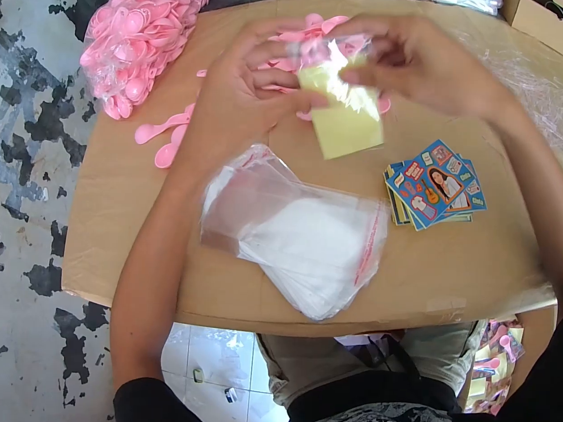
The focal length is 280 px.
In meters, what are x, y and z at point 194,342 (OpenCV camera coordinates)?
(-0.373, 0.571, 1.058)

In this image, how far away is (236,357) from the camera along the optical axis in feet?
3.420

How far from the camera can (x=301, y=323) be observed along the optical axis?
25.7 cm

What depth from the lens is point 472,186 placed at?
23.8cm

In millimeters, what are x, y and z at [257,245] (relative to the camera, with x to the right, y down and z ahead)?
(-24, 35, 275)

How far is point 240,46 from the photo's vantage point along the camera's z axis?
7.04 inches

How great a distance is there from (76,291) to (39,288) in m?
0.630

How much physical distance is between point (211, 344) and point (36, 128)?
1.081m

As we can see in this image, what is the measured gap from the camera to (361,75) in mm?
194

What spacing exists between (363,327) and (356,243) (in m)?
0.085

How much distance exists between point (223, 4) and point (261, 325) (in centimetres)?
66.9

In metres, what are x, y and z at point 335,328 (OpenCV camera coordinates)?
(0.054, 0.116, 0.253)

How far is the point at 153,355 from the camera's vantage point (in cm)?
24.8

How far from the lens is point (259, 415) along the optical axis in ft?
3.107

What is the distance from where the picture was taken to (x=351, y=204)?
0.879 feet

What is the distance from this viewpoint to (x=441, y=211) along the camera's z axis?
0.234 meters
